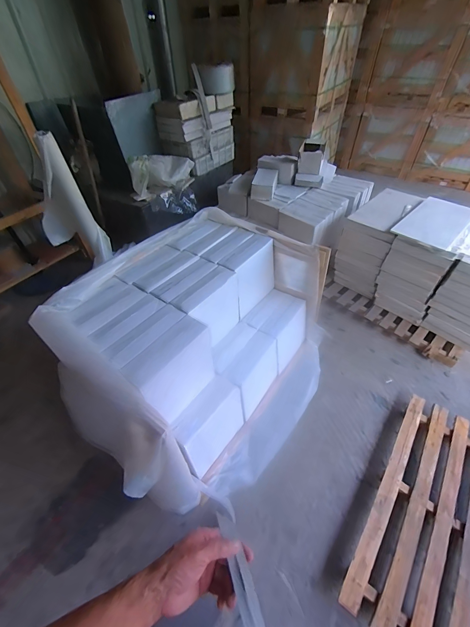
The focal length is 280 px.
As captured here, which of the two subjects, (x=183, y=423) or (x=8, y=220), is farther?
(x=8, y=220)

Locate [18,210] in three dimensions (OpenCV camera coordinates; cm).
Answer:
(-163.0, -77.6, 212.5)

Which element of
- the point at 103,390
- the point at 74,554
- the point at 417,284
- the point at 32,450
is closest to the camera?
the point at 103,390

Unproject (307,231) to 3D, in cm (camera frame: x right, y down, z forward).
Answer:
(55.2, -62.4, 215.0)

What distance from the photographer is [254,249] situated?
4.465 feet

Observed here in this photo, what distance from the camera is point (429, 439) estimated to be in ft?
4.61

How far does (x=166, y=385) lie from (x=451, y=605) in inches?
51.68

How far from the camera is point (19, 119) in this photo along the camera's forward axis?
70.12 inches

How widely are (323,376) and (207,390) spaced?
2.704 feet

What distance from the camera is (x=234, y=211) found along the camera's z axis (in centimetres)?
241.0

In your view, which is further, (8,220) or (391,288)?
(8,220)

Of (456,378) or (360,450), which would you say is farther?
(456,378)

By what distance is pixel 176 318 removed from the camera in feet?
3.51

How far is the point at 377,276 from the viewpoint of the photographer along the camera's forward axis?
1.97 metres

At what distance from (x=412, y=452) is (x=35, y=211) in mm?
2933

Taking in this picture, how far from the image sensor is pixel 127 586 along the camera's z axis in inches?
14.05

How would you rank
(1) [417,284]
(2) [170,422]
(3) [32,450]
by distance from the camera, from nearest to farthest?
(2) [170,422] < (3) [32,450] < (1) [417,284]

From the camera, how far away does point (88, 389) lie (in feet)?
3.01

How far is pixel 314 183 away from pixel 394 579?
2462 millimetres

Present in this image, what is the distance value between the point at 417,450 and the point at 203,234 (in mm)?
1526

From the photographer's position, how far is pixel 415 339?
187.0 centimetres

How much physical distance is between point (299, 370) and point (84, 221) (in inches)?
72.49

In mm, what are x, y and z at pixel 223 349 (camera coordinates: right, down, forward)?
(-53, 170, 1347)
